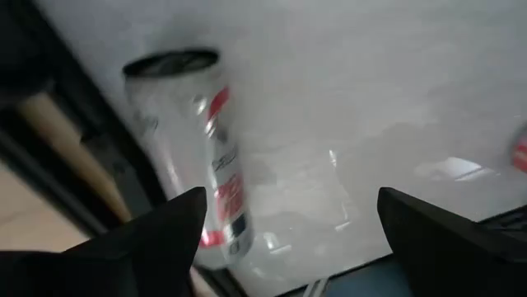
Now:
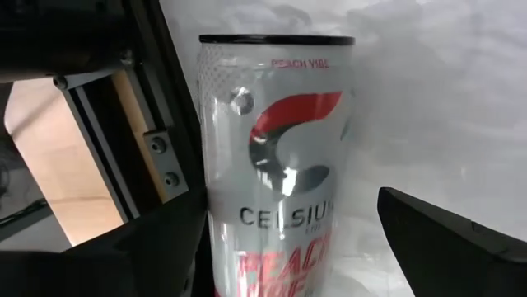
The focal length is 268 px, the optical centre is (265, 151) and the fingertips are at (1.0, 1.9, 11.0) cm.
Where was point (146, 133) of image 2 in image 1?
[84, 140]
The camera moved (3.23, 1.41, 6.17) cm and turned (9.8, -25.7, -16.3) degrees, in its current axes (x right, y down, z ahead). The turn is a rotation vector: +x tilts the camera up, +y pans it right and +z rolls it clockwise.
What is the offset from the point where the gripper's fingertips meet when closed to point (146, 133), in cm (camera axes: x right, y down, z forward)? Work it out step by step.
Match in image 1: (84, 140)
Lens distortion: small
With the camera's turn undone = (84, 140) rotated by (-9.8, 25.7, 16.3) degrees = (227, 157)
Shift in x = 227 − 146 = 81 px
Pixels from centre = 227 − 265 = -38 px
Depth = (focal length × move right − pixels from centre × move ahead) ÷ shift = (268 × 3.23 − (-38) × 6.17) ÷ 81 = (865.64 − (-234.46)) ÷ 81 = 1100.1 ÷ 81 = 13.6 cm
Right of the camera = (x − centre x) × depth ÷ focal length = (146 − 265) × 13.6 ÷ 268 = -6.0 cm
Down from the camera = (y − centre y) × depth ÷ focal length = (133 − 151) × 13.6 ÷ 268 = -0.9 cm
From the fingertips = (right, down, depth) − fingertips = (-6.0, -0.9, 13.6) − (1.0, 1.9, 11.0) = (-7.0, -2.8, 2.6) cm
Between the fingers? no
